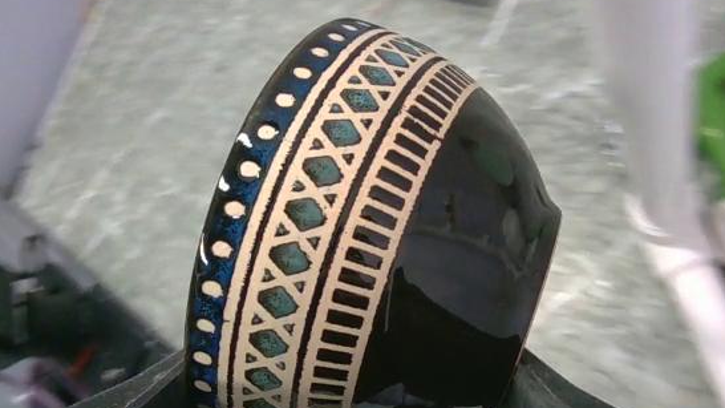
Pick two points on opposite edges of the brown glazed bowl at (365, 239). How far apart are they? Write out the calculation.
True size ≈ 6.9 cm
Edge pixels: (213, 204), (534, 312)
Size in pixels = √((534 − 213)² + (312 − 204)²) = 339 px
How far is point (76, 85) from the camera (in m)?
0.677
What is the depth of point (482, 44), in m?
0.424
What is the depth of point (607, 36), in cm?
14.2
